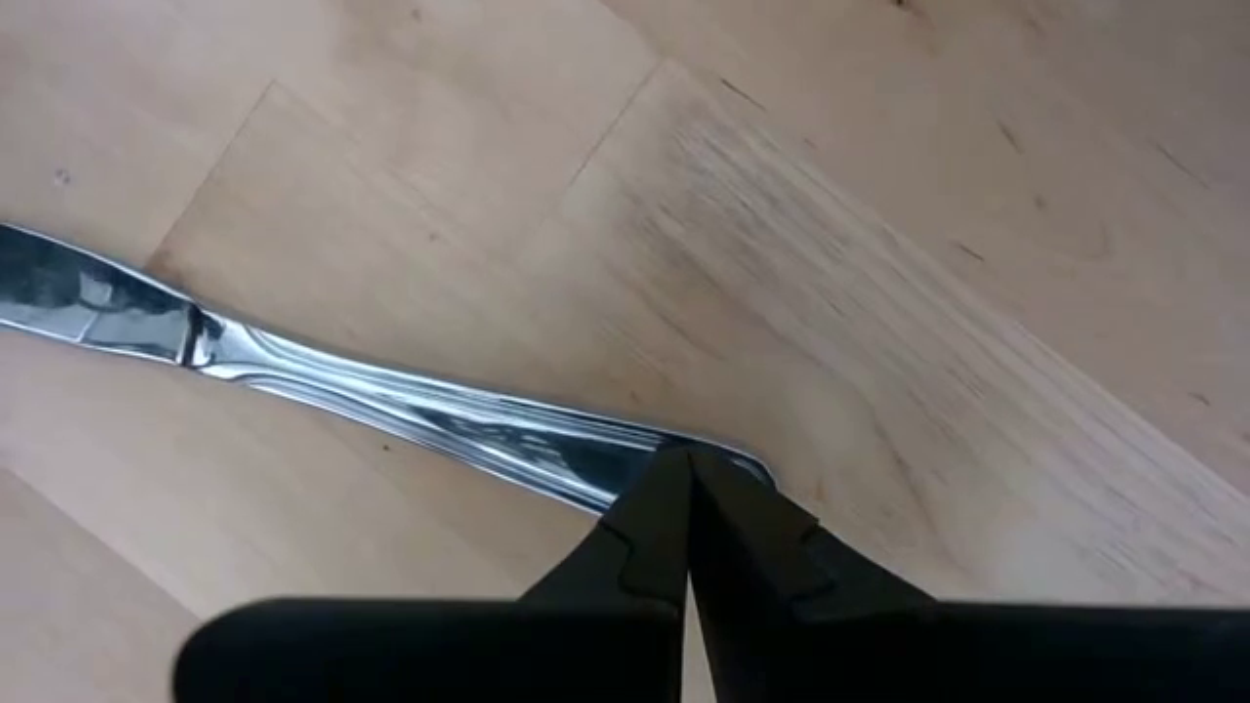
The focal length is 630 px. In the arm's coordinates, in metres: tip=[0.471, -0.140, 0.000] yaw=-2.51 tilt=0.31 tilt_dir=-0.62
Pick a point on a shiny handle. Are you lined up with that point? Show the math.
Shiny handle: pixel (571, 452)
Spot straight below the gripper: (688, 457)
Gap right in the picture: about -0.021 m
Gap up in the picture: about 0.000 m
Picture right, in the arm's axes = (cos(yaw), sin(yaw)) = (cos(-2.51), sin(-2.51)) = (-0.807, -0.590)
Picture up, in the arm's axes = (-sin(yaw), cos(yaw)) = (0.590, -0.807)
Move = gap right * picture right + gap up * picture up = -0.021 * (-0.807, -0.590) + 0.000 * (0.590, -0.807) = (0.017, 0.012) m
Target = tip + move = (0.471, -0.140) + (0.017, 0.012) = (0.488, -0.128) m
Distance to move = sqrt(0.017^2 + 0.012^2) = 0.021 m
Lined up (within 0.02 m)? 0.021 >= 0.02, so no
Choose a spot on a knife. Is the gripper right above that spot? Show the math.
Knife: pixel (81, 299)
Spot straight below the gripper: (688, 457)
Gap right in the picture: about -0.111 m
Gap up in the picture: about 0.028 m
Picture right, in the arm's axes = (cos(yaw), sin(yaw)) = (cos(-2.51), sin(-2.51)) = (-0.807, -0.590)
Picture up, in the arm's axes = (-sin(yaw), cos(yaw)) = (0.590, -0.807)
Move = gap right * picture right + gap up * picture up = -0.111 * (-0.807, -0.590) + 0.028 * (0.590, -0.807) = (0.106, 0.043) m
Target = tip + move = (0.471, -0.140) + (0.106, 0.043) = (0.577, -0.097) m
Distance to move = sqrt(0.106^2 + 0.043^2) = 0.114 m
Lined up (within 0.02 m)? 0.114 >= 0.02, so no
